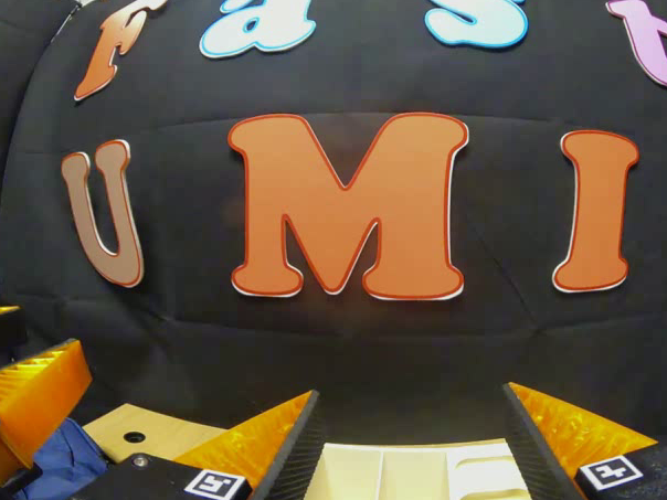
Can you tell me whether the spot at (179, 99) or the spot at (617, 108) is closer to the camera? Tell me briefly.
The spot at (617, 108), I think.
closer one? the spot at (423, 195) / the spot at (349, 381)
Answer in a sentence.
That's the spot at (423, 195).
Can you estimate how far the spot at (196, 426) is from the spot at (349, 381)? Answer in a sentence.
That's roughly 43.4 centimeters.
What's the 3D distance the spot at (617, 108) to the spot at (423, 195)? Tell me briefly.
~39.6 centimeters
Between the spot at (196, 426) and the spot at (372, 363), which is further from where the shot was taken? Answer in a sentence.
The spot at (196, 426) lies farther out.
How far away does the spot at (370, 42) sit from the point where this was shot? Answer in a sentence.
I'd estimate 48.0 centimeters.
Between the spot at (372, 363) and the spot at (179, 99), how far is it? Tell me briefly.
About 62.0 centimeters, straight-line.
